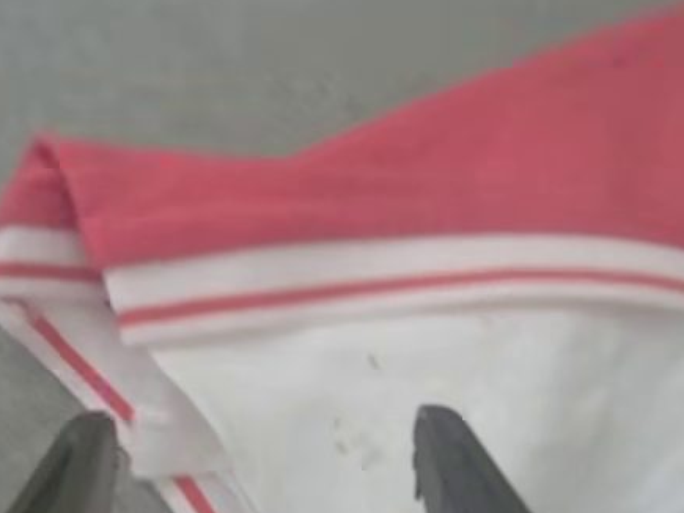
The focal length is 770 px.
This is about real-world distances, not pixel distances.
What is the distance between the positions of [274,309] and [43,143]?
0.062 meters

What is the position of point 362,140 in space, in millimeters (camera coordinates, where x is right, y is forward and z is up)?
(5, 214, 30)

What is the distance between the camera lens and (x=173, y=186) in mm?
169

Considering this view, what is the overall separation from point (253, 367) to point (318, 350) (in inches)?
0.62

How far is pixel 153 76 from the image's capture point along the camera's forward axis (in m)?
0.227

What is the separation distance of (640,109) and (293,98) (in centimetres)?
9.8

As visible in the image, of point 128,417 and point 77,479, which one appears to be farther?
point 128,417

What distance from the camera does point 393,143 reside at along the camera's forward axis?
0.703 feet

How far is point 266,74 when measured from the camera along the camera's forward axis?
0.236 meters

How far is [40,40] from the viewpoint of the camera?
22.9 cm

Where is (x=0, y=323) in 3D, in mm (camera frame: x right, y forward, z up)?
(-75, 163, -14)

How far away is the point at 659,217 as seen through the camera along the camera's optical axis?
0.202m

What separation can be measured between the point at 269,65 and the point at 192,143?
0.039m

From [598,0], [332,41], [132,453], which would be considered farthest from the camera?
[598,0]

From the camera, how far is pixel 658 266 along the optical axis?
19.3cm

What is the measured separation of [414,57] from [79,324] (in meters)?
0.136

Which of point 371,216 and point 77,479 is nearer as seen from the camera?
point 77,479

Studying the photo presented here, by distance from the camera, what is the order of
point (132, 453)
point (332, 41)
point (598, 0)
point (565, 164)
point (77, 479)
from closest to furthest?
point (77, 479) → point (132, 453) → point (565, 164) → point (332, 41) → point (598, 0)

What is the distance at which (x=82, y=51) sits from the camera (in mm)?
229

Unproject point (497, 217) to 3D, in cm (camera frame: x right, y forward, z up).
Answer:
(3.8, 19.6, 0.9)

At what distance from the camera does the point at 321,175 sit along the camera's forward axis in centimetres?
18.5

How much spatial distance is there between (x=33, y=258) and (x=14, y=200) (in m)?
0.013

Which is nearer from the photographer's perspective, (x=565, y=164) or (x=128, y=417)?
(x=128, y=417)
